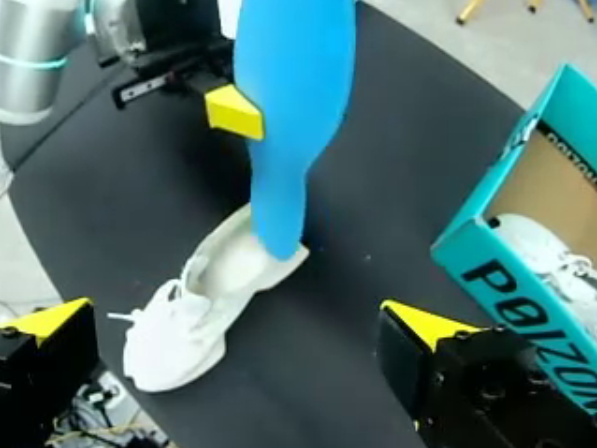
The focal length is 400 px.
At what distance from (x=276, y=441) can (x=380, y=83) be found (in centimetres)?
52.9

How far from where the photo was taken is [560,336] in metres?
0.36

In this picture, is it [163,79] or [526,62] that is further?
[526,62]

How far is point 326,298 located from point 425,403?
41.3 centimetres

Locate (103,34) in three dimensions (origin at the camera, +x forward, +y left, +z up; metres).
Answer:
(0.311, 0.181, 0.177)

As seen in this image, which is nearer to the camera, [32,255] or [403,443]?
[403,443]

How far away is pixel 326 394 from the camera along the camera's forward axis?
46.6 cm

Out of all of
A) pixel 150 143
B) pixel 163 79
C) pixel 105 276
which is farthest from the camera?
pixel 150 143

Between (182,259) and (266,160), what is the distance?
0.983 feet

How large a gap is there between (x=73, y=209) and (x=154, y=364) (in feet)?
0.93

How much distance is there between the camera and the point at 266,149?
254mm

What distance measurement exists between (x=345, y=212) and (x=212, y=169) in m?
0.20

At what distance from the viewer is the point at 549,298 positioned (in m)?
0.34

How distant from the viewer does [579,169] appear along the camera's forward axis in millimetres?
522

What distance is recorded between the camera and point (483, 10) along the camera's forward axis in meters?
1.58

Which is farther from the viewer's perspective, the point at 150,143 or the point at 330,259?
the point at 150,143

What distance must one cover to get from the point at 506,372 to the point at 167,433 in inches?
19.68

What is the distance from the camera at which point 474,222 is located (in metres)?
0.36

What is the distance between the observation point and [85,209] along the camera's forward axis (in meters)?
0.54

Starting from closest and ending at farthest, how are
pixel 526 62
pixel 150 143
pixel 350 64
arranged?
pixel 350 64 → pixel 150 143 → pixel 526 62

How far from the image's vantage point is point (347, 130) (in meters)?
0.56

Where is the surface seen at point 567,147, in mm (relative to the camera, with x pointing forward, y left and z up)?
(517, -434, 101)

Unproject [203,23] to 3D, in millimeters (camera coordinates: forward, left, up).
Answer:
(273, 71, 155)
